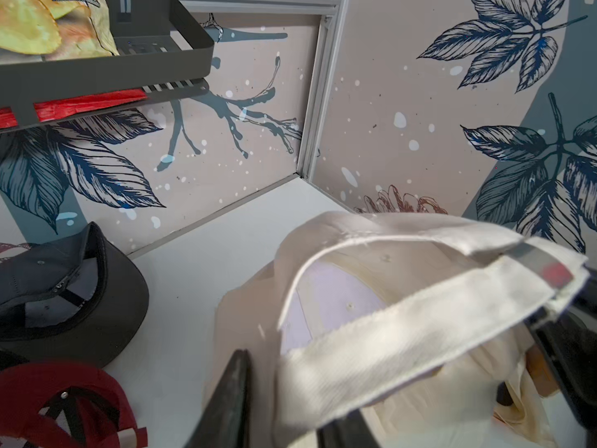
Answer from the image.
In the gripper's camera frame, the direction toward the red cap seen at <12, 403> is down.
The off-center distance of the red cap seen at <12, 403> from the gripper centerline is 9.0 in to the left.
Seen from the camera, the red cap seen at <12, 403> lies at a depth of 9.4 in.
